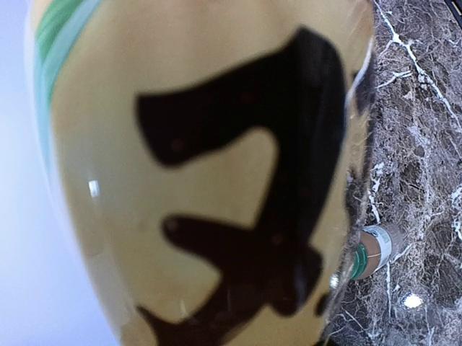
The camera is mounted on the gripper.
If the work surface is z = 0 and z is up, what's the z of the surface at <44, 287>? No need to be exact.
410 mm
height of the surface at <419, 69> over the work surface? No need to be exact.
0 mm
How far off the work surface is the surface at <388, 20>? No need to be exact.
0 mm
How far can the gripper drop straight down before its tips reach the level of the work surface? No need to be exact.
304 mm
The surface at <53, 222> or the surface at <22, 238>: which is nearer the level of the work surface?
The surface at <53, 222>
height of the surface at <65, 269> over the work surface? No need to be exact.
350 mm
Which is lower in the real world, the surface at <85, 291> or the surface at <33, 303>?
The surface at <85, 291>
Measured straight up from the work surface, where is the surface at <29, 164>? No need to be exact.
453 mm
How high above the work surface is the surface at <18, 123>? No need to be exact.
503 mm
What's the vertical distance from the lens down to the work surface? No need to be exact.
368 mm
